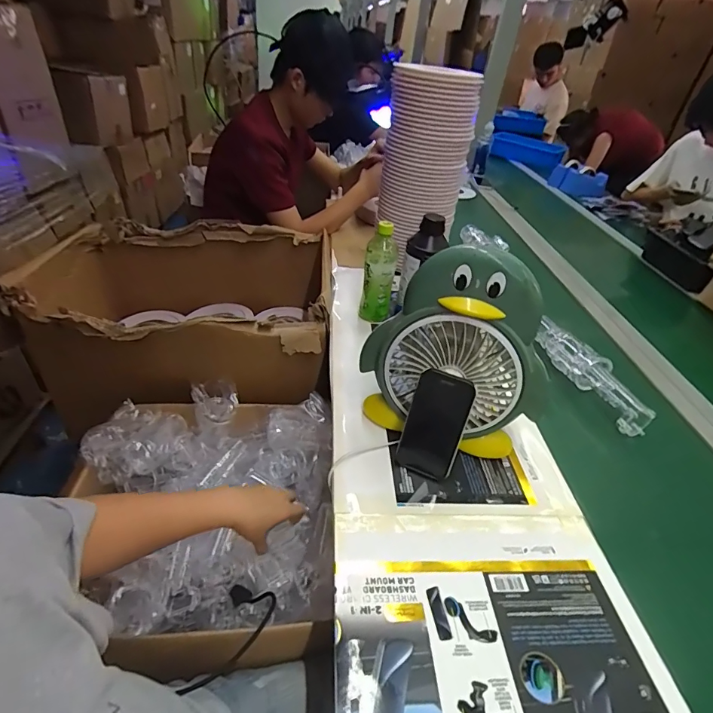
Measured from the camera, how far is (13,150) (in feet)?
4.67

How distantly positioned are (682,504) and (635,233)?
130.3 cm

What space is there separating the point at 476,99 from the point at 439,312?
2.059 ft

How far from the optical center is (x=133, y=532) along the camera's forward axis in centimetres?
46.6

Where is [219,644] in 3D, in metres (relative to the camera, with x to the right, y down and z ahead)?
(-0.173, 0.364, 0.536)

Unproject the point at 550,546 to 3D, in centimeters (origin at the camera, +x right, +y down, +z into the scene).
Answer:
(24.4, 23.8, 53.3)

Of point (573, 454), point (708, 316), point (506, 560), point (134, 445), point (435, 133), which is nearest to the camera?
point (506, 560)

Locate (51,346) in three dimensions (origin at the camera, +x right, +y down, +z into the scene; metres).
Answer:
(-0.614, -0.020, 0.854)

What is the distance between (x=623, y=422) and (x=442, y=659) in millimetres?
498

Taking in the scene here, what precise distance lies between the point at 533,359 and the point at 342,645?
1.336ft

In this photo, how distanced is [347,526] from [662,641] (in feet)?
2.15

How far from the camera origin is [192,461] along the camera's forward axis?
0.82 meters

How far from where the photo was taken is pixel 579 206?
1894 mm

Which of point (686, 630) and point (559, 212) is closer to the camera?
point (686, 630)

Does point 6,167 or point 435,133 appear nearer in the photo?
point 435,133

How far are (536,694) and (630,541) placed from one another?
1.782ft

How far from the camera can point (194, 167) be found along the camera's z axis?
1.59 metres

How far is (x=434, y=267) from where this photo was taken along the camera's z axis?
1.766 ft

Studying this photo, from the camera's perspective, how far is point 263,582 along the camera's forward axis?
2.236ft

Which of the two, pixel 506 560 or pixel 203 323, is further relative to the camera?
pixel 203 323

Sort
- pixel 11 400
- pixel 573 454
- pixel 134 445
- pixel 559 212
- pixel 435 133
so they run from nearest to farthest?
pixel 134 445 → pixel 573 454 → pixel 435 133 → pixel 11 400 → pixel 559 212

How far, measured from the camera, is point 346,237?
1.32 meters

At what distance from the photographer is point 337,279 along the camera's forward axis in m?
1.08
